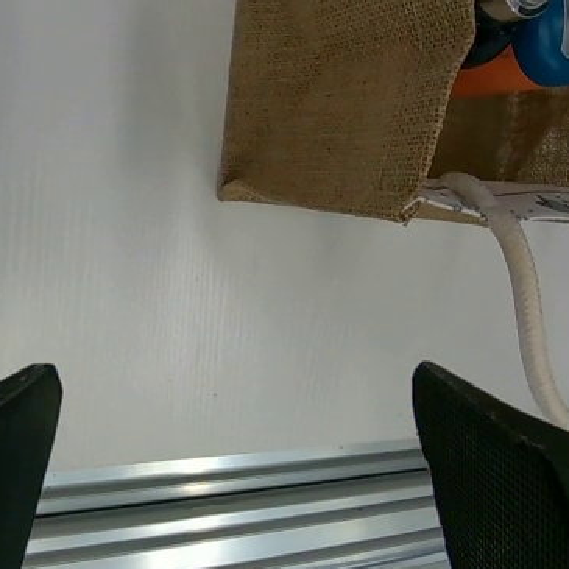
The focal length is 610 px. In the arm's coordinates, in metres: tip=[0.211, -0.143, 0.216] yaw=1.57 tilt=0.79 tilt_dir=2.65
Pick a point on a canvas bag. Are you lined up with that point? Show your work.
Canvas bag: pixel (354, 14)
Where the gripper would land if lowered straight down: (74, 272)
Offset right in the image ≈ 0.101 m
Offset up in the image ≈ 0.115 m
Image right, in the arm's axes = (cos(yaw), sin(yaw)) = (cos(1.57), sin(1.57)) = (0.001, 1.000)
Image up, in the arm's axes = (-sin(yaw), cos(yaw)) = (-1.000, 0.001)
Move = offset right * image right + offset up * image up = 0.101 * (0.001, 1.000) + 0.115 * (-1.000, 0.001) = (-0.115, 0.101) m
Goal = tip + move = (0.211, -0.143) + (-0.115, 0.101) = (0.096, -0.042) m
Length of the move = sqrt((-0.115)^2 + 0.101^2) = 0.153 m
Lined up (within 0.02 m)? 0.153 >= 0.02, so no
